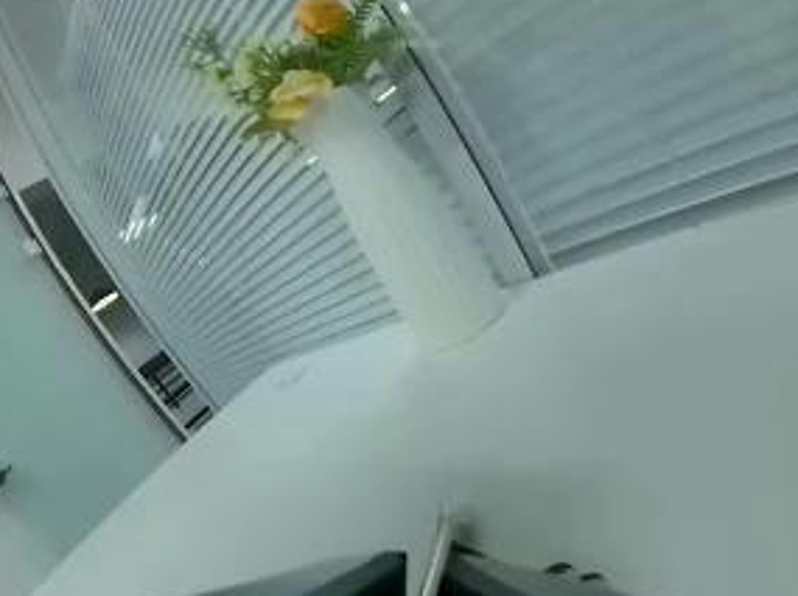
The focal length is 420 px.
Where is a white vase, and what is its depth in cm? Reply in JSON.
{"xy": [418, 244], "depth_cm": 35.8}
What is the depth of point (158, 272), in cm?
90.7
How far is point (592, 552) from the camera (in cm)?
14.8
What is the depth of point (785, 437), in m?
0.133
